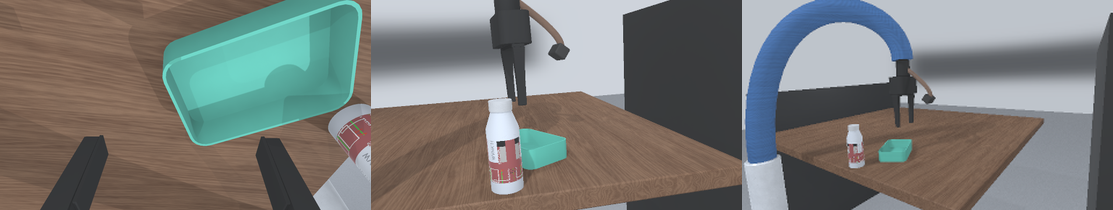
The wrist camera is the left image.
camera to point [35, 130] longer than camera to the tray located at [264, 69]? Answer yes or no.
Yes.
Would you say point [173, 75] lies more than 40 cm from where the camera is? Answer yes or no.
No.
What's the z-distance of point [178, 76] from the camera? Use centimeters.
18.2 cm.
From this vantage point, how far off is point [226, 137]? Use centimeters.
18.9 cm.
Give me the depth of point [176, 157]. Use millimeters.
244 mm.
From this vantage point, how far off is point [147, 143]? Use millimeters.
230 mm.
